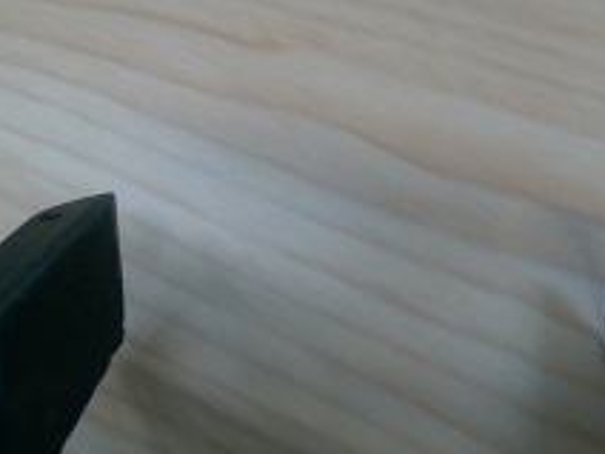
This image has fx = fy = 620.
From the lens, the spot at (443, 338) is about 10.4 centimeters away.
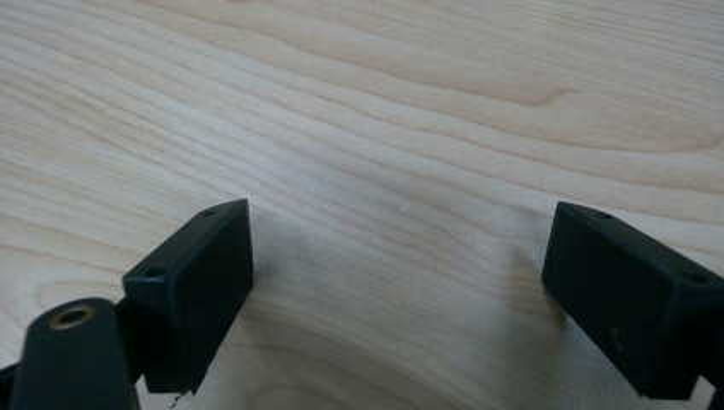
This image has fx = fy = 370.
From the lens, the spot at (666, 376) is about 6.0 centimeters away.
